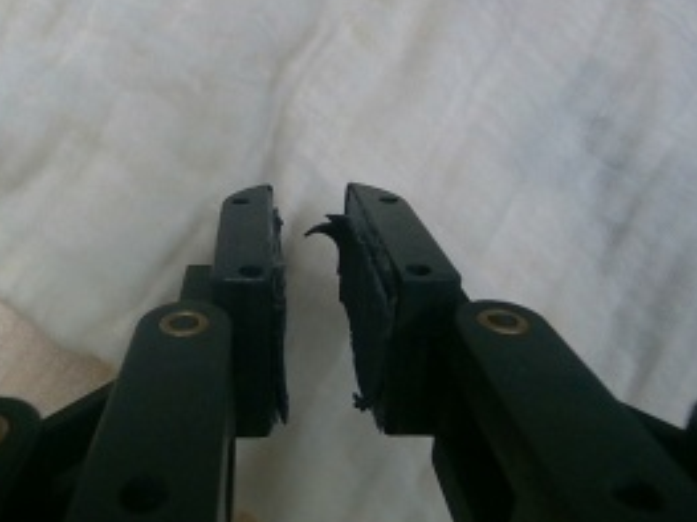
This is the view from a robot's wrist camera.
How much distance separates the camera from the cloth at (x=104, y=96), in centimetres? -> 11.5 cm
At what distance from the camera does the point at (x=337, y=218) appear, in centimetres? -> 10.0 cm
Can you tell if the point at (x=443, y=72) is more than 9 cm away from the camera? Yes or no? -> yes
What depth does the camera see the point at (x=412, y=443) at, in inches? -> 4.4 in
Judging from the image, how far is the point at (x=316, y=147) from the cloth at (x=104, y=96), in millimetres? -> 46 mm
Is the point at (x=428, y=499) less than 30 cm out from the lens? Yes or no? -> yes
